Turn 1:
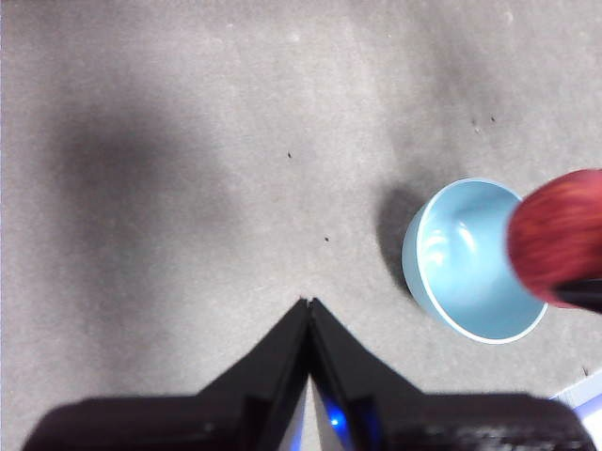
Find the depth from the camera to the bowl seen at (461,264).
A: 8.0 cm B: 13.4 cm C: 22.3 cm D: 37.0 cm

D

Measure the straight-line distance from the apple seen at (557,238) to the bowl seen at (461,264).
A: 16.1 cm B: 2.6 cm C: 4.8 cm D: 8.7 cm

A

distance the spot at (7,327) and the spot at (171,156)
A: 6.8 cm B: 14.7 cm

B

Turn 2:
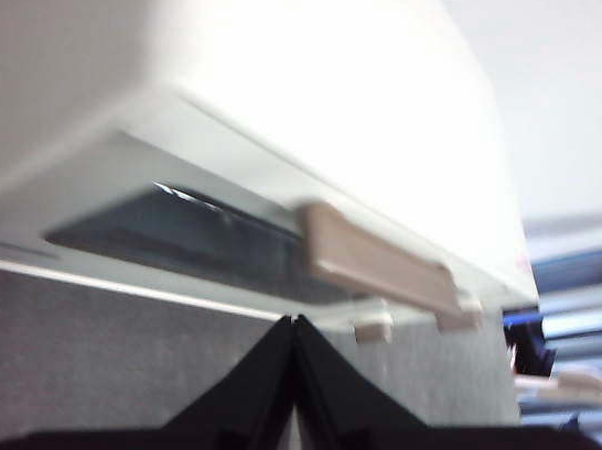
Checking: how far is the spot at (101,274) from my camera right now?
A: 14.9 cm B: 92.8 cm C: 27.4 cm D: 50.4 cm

C

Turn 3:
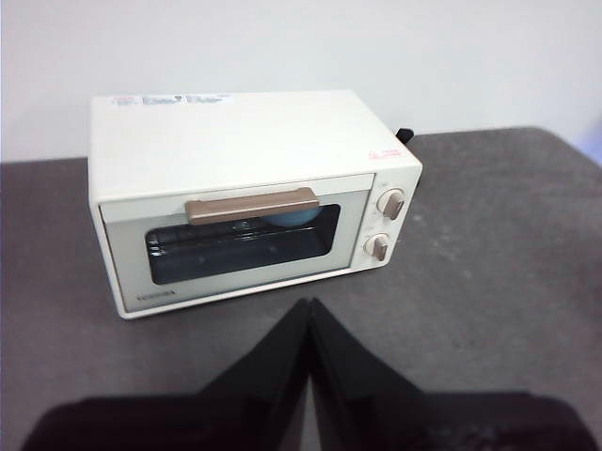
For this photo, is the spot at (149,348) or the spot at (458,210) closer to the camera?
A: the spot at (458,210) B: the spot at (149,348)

B

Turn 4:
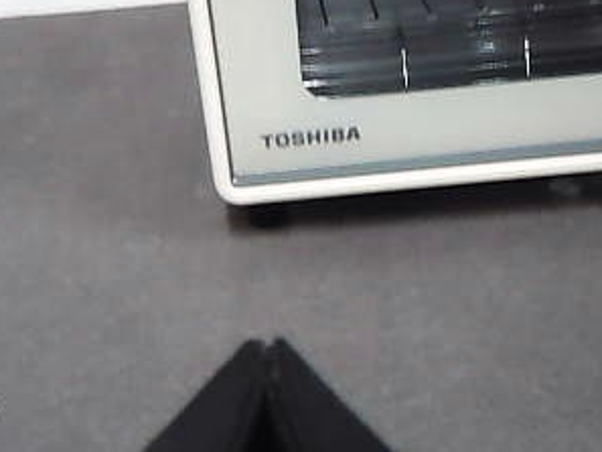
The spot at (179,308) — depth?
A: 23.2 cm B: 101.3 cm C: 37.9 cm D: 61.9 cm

C

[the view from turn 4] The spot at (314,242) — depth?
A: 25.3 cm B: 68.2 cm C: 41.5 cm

C

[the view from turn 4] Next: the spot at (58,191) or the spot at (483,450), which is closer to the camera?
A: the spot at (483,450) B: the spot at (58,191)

A

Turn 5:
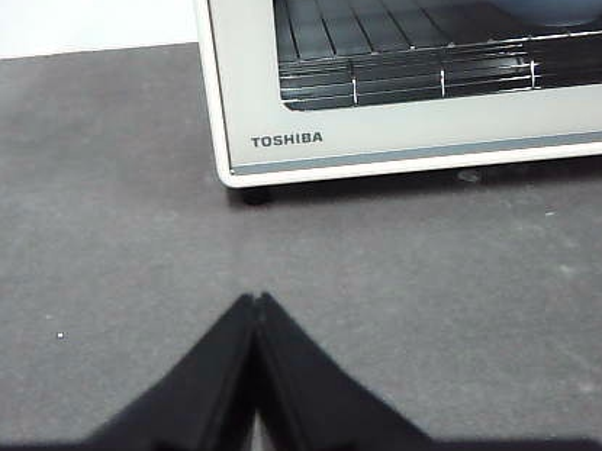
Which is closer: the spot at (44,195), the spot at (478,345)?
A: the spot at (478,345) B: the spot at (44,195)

A

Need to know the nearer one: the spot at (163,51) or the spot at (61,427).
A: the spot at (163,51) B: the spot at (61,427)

B

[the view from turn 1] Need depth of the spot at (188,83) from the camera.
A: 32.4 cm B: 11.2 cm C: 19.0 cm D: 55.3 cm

A

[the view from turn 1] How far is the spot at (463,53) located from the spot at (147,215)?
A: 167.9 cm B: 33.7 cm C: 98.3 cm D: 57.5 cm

B

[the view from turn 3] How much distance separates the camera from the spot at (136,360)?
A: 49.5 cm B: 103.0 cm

A

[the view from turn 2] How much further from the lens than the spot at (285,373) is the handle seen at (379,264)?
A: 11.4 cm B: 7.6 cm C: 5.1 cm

A

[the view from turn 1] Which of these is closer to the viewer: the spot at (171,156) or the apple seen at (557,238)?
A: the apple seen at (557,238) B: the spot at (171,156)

A

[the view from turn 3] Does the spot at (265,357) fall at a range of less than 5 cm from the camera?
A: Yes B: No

B

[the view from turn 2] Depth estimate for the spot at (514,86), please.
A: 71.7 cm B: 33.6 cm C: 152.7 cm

A

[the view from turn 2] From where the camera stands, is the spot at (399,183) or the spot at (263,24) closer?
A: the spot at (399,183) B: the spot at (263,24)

B

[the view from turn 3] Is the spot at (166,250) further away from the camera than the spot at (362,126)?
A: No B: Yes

A

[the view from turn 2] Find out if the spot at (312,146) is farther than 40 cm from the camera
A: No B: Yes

A

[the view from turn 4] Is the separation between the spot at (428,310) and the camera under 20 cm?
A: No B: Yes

A

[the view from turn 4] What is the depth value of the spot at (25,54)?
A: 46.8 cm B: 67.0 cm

B

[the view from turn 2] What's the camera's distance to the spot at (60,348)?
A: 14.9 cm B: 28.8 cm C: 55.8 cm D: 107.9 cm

B

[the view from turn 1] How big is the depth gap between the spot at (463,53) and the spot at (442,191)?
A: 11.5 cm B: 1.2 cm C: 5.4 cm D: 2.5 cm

A

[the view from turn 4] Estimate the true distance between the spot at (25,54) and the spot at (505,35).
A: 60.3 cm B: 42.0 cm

B

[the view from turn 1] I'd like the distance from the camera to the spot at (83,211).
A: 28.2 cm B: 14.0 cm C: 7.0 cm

A

